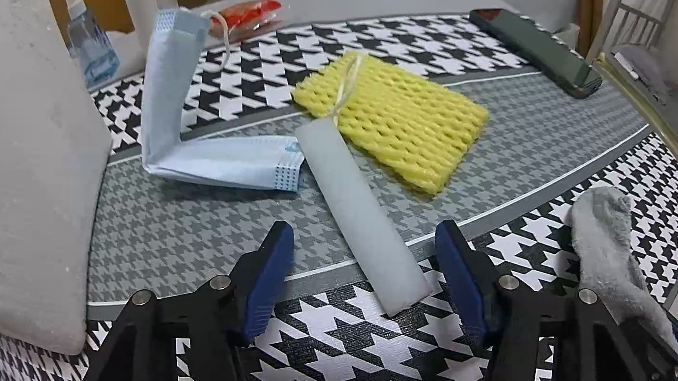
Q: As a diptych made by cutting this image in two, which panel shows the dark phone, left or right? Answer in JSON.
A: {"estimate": "right"}
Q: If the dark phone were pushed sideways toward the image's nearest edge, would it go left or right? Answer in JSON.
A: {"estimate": "right"}
